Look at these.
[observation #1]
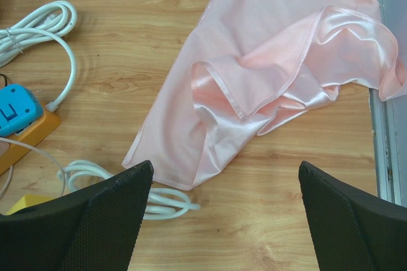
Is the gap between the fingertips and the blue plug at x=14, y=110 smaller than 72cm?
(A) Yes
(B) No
A
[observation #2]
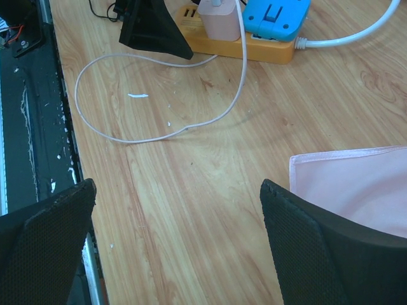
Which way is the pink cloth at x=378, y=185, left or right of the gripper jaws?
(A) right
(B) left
A
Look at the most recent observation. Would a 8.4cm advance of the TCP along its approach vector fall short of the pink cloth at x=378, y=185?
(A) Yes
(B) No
B
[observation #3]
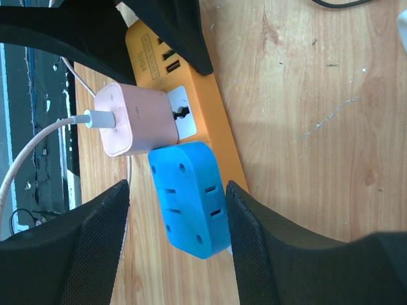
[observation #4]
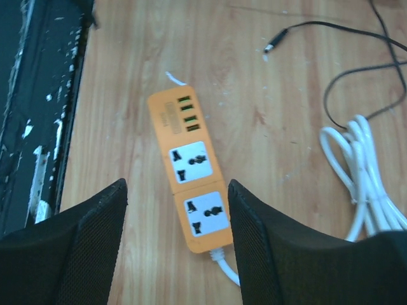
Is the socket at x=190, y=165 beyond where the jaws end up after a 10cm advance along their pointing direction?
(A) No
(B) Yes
A
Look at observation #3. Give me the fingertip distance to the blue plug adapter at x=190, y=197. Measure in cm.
1.0cm
